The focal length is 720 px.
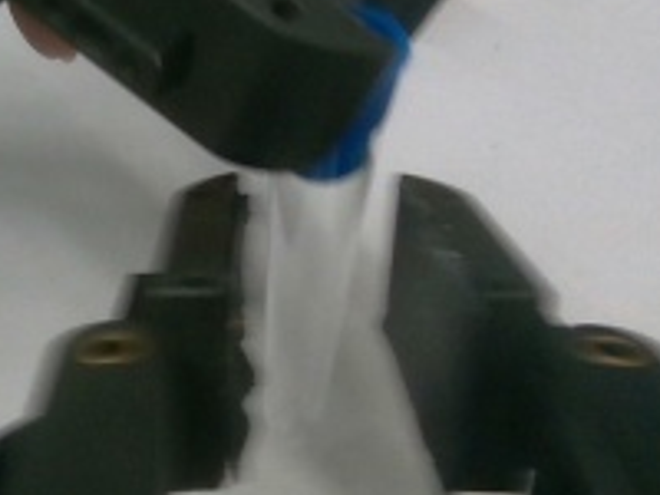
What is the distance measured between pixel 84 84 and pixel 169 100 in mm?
238

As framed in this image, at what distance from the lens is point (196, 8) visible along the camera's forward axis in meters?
0.073

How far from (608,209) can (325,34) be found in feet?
0.732

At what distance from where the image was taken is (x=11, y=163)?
27.1 centimetres

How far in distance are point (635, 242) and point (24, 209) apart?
0.220 meters

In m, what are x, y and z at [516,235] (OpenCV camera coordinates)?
(0.065, -0.005, 0.263)

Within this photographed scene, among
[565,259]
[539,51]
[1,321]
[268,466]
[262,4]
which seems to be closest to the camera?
[262,4]

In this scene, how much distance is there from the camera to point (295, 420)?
0.217m

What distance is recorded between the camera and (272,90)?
0.076 meters

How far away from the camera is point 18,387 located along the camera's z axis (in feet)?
0.709

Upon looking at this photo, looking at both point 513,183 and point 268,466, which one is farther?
point 513,183

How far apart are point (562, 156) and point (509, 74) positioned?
1.96 inches

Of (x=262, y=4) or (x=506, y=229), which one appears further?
(x=506, y=229)

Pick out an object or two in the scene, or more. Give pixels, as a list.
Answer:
- blue cap (367,107)

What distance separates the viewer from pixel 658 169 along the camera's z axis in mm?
285

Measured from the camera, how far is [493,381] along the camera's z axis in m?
0.080

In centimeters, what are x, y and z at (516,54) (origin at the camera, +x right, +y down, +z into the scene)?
(8.1, -8.6, 32.3)

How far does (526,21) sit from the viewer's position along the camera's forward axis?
0.337 m
